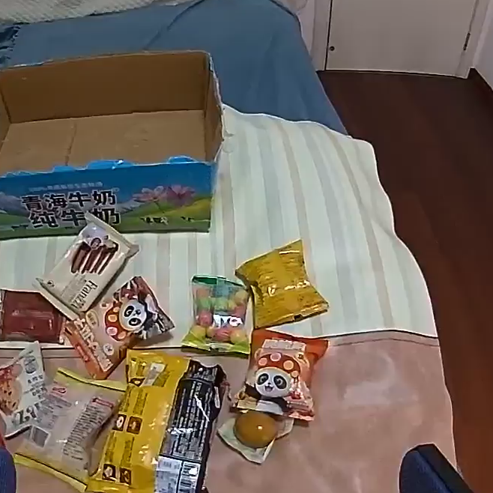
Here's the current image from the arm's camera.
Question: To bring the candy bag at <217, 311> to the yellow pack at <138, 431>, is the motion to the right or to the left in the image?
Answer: left

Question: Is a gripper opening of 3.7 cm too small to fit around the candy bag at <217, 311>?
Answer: Yes.

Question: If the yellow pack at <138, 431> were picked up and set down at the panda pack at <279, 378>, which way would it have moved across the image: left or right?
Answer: right

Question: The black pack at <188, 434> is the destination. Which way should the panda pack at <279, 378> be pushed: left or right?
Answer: left

